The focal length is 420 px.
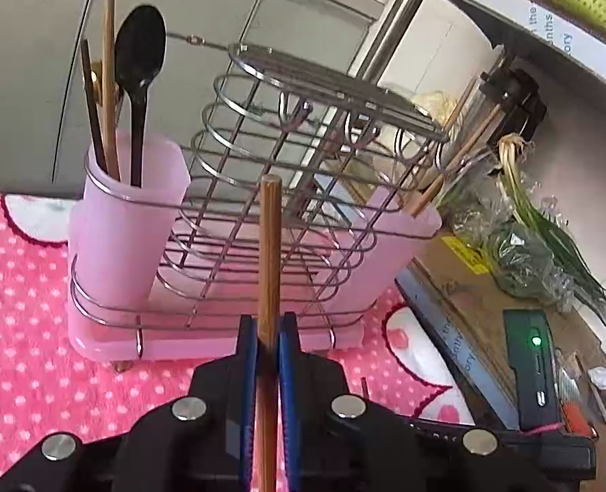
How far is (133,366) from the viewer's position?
0.302 meters

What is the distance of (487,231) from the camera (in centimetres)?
63.7

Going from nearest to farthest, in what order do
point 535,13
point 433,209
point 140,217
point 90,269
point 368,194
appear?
1. point 140,217
2. point 90,269
3. point 433,209
4. point 535,13
5. point 368,194

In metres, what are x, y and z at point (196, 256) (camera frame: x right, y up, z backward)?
(-0.094, -0.010, -0.368)

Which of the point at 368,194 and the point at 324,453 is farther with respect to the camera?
the point at 368,194

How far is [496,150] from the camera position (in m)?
0.660

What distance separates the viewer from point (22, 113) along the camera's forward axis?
0.784 metres

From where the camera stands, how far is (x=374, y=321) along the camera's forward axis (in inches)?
18.82

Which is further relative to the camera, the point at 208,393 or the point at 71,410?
the point at 71,410

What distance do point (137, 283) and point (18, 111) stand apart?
81.7 cm

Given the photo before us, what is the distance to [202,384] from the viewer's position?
9.2 centimetres

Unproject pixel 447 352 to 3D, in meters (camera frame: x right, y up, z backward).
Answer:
(0.199, -0.146, -0.544)

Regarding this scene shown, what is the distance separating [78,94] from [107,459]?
98.8 centimetres

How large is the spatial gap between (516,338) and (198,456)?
233 millimetres

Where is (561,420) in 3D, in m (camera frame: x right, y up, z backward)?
(0.156, -0.105, -0.202)

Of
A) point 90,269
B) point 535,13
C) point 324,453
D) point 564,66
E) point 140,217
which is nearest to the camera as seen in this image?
point 324,453

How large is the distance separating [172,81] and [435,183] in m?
0.815

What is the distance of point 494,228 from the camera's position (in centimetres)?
63.0

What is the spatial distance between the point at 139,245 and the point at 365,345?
285 millimetres

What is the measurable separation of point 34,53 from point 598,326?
1.304 metres

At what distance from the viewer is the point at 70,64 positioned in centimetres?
77.1

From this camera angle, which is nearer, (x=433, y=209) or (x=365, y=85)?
(x=365, y=85)

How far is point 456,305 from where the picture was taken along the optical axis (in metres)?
0.531
